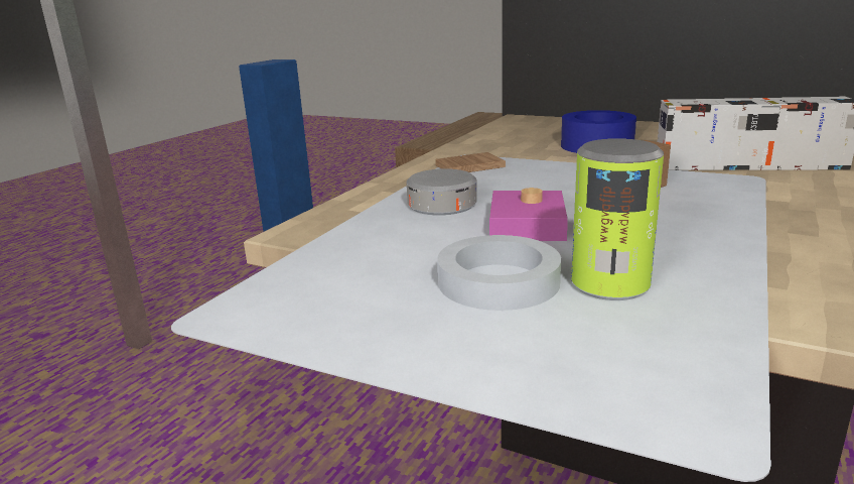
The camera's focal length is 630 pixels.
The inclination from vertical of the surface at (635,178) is 0 degrees.
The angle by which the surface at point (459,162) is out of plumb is 88 degrees.
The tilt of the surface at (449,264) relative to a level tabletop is 1 degree.
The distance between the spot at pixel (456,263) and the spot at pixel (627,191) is 154 mm.
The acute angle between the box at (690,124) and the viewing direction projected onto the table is 80 degrees.
